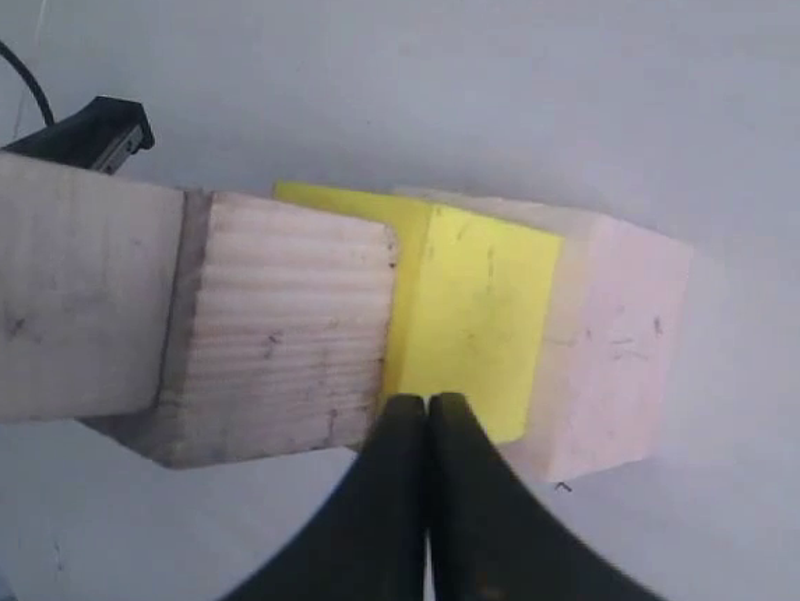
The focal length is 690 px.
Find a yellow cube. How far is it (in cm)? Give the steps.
Position in the image: (473, 277)
Edges: (383, 394), (421, 200)
Size in the image = sqrt((421 - 383)^2 + (394 - 200)^2) = 198 px
Real size: about 4.5 cm
Distance from the camera = focal length * real size / size in the image = 690 * 4.5 / 198 = 15.7 cm
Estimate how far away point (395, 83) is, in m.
0.366
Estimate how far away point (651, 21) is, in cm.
27.7
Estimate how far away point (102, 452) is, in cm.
51.9
